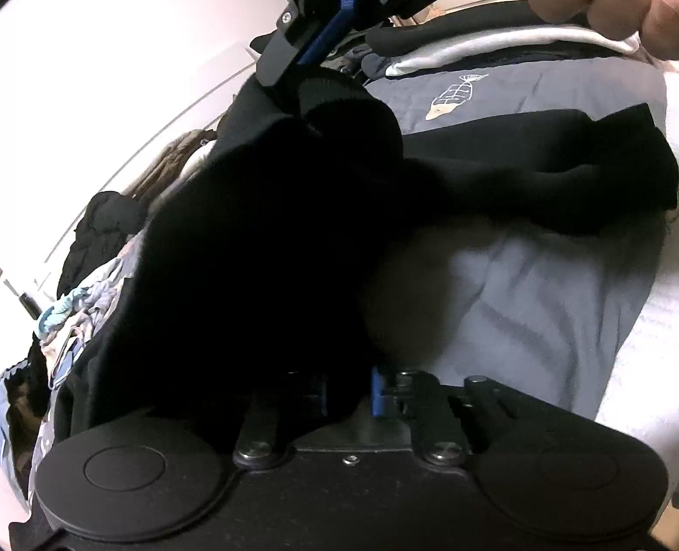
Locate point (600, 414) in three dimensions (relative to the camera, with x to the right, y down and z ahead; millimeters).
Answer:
(116, 62, 100)

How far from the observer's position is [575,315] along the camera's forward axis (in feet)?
0.424

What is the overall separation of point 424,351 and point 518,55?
483 mm

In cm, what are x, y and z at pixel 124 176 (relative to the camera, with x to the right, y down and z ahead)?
(-118.2, -54.1, 143.6)

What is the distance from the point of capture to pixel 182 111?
4.971ft

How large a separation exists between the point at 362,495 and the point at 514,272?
0.480 ft

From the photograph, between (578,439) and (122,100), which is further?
(122,100)

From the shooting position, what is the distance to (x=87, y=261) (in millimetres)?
1130

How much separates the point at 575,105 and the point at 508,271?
8.90 inches

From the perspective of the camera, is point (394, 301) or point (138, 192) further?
point (138, 192)

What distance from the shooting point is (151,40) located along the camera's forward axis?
1.282 meters

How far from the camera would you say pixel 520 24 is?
12.26 inches

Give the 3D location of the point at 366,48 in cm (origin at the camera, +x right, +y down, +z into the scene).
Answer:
(6.6, -61.5, 72.1)

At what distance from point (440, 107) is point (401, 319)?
322mm

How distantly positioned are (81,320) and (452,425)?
3.131 feet

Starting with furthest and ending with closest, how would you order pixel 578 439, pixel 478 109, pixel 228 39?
pixel 228 39 → pixel 478 109 → pixel 578 439

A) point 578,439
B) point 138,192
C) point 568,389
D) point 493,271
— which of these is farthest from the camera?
point 138,192

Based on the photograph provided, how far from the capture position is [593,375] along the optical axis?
112 mm

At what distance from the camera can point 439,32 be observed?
0.423 m

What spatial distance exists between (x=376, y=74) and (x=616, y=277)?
76.5 cm

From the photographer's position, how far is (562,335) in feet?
0.415

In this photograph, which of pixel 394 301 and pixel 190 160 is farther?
pixel 190 160

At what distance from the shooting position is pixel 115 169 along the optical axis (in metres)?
1.406
